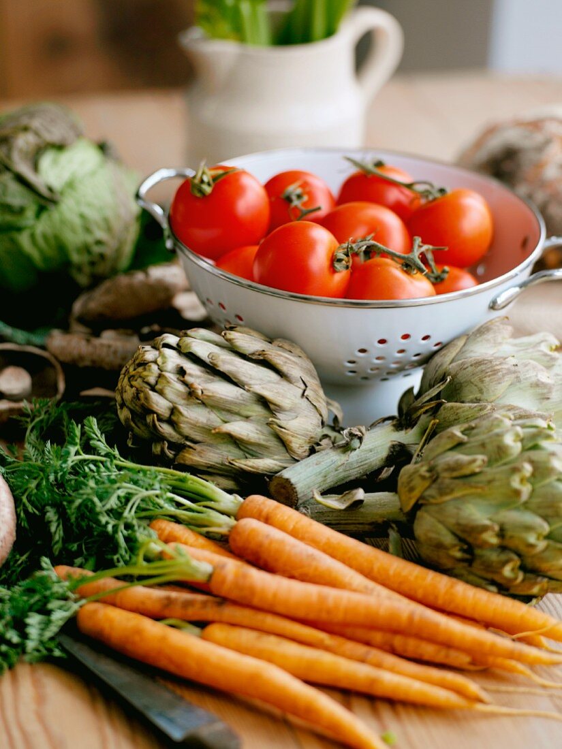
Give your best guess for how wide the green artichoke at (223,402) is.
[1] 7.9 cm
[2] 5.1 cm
[1] 7.9 cm
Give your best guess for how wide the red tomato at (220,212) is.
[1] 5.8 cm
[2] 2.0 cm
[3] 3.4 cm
[1] 5.8 cm
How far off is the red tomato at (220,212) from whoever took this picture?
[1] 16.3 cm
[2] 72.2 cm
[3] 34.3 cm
[2] 72.2 cm
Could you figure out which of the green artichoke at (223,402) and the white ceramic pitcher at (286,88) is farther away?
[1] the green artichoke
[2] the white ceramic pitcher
[2] the white ceramic pitcher
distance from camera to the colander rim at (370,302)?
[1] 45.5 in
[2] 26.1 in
[2] 26.1 in
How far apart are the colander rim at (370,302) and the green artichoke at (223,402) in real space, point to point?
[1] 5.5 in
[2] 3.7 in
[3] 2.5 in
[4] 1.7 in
[2] 3.7 in
